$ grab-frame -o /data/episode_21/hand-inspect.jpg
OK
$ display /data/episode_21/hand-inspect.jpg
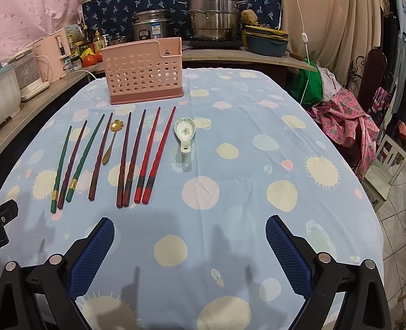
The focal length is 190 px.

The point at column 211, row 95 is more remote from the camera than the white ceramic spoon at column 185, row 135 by 4.8 inches.
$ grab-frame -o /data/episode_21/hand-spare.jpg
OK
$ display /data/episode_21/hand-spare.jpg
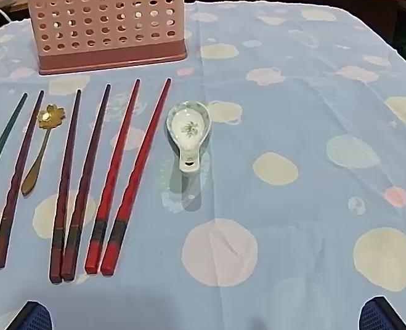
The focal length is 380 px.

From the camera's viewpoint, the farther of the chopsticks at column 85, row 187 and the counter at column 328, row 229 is the chopsticks.
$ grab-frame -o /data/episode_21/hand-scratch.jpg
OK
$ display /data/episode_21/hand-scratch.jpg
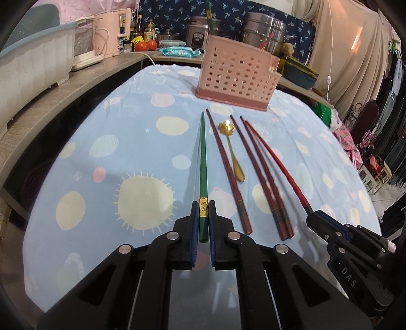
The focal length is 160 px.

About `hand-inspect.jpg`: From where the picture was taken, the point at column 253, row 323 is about 4.7 inches away.
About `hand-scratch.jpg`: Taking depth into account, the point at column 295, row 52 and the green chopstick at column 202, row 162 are 51.2 inches apart.
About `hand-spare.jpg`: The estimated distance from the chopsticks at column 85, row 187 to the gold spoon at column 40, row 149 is 3.1 inches.
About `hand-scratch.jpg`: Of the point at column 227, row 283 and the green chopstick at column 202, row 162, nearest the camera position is the point at column 227, row 283.
